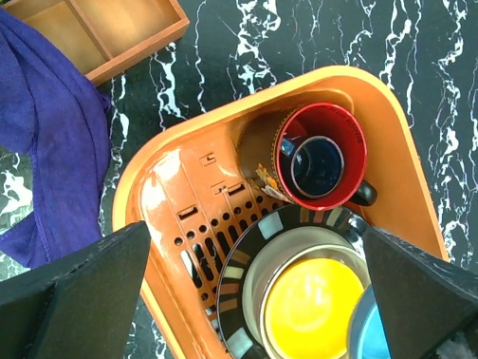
Is it a move to the right to line the TCP up with the purple cloth located at x=25, y=117? Answer yes or no. no
depth from camera for the wooden tray located at x=111, y=12
Roughly is fine. 0.40 metres
Does the red mug located at x=351, y=138 lie closer than 0.35 metres to the tips of the claw? Answer yes or no. yes
How big is the sideways gap from the hand to the wooden tray located at x=111, y=12, and which way? Roughly is fine. left by 0.17 metres
I need the approach-axis distance from the fingertips to the purple cloth located at x=25, y=117. Roughly is fine. 0.17 metres
